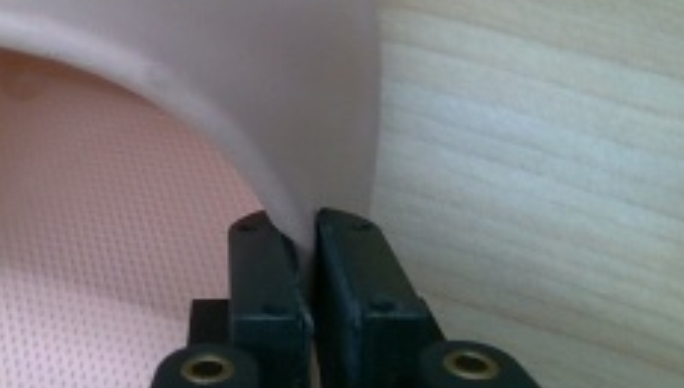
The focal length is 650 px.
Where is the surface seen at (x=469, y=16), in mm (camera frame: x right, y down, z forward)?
(34, -49, 188)

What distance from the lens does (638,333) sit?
16.4cm

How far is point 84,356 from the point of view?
0.156 metres

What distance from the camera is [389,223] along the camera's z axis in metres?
0.171

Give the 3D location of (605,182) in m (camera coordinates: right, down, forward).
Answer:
(0.066, -0.003, 0.175)

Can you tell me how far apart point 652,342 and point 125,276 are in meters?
0.129

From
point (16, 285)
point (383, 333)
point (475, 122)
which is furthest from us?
point (475, 122)

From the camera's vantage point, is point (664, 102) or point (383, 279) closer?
point (383, 279)

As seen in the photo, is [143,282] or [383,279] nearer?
[383,279]

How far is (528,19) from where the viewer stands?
0.188 meters

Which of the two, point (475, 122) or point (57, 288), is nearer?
point (57, 288)

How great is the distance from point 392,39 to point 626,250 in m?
0.081

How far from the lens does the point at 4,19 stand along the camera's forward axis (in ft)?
0.269

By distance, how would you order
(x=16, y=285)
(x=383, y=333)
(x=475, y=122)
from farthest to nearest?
(x=475, y=122) → (x=16, y=285) → (x=383, y=333)

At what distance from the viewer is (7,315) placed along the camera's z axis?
0.517 feet

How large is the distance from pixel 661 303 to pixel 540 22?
0.080 meters

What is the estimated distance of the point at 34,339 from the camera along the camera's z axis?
15.7 cm

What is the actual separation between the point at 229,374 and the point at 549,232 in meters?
0.121

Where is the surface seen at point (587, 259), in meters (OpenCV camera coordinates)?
(0.059, 0.016, 0.169)

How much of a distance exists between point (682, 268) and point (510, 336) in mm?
45

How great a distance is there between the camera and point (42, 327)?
0.158 metres

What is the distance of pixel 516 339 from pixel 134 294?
96 mm

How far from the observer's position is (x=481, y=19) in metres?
0.188
